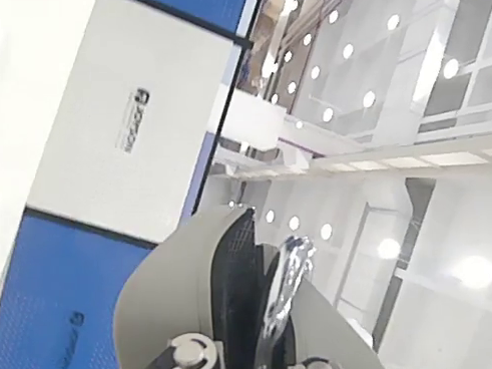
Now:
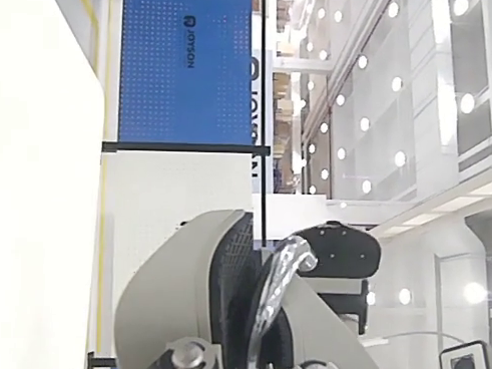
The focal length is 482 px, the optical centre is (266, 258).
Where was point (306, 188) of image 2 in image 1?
[269, 94]
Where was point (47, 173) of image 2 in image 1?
[43, 4]
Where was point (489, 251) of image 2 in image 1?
[415, 215]
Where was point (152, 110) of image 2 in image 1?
out of view
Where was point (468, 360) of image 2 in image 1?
moved
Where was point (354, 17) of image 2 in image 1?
out of view
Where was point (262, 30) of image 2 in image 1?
out of view
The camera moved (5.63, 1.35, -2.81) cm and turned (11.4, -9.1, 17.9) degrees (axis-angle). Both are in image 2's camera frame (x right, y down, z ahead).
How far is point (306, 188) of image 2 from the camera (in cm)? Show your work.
Same point in image 1: (269, 94)
Lens distortion: small
Without the rotation = (269, 94) rotated by (-11.4, 9.1, -17.9) degrees = (309, 189)
Disparity in x = 309 - 306 = 3 px, too small to triangulate
Depth by eye: about 761.4 cm
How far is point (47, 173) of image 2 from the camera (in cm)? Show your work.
Same point in image 1: (43, 4)
Lens distortion: too large to triangulate
Depth by eye: about 48.0 cm
